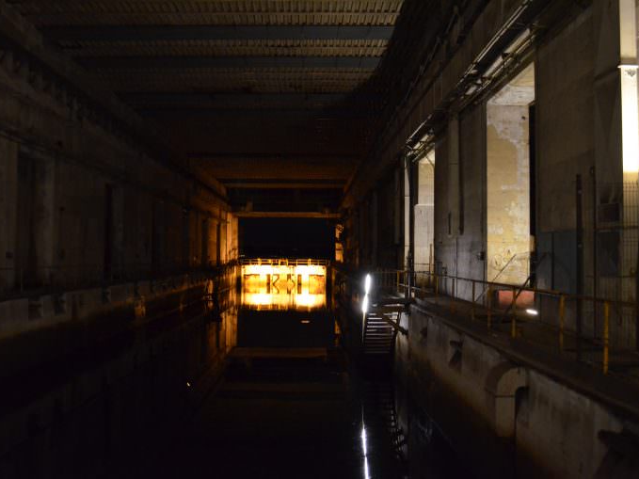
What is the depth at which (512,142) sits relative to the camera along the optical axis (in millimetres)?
12257

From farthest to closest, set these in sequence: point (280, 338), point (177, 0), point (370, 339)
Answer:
point (280, 338)
point (370, 339)
point (177, 0)

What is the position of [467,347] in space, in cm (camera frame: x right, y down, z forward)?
(255, 187, 897)

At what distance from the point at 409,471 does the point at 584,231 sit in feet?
16.6

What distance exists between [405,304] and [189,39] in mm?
10314

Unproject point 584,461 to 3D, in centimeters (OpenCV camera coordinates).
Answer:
(271, 227, 535)

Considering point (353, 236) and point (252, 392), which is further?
point (353, 236)

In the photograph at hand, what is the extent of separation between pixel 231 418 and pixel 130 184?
567 inches

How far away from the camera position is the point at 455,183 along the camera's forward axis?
14.0m

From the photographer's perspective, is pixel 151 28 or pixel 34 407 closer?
pixel 34 407

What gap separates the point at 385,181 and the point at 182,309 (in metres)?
14.8

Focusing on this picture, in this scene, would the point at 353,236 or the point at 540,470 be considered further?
the point at 353,236

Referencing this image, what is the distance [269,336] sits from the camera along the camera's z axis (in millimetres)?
23669

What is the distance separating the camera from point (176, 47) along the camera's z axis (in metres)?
16.5

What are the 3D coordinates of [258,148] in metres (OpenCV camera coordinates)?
(-3.70, -5.51, 31.11)

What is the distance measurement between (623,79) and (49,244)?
1519cm

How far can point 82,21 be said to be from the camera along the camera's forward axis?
1467 cm

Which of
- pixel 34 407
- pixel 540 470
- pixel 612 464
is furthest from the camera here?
pixel 34 407

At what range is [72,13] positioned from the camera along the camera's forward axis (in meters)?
14.1

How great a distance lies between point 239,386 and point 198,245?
23736 mm

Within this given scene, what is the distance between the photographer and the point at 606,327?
18.4 feet

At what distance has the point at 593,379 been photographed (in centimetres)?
542

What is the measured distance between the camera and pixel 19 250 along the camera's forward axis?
1477 centimetres
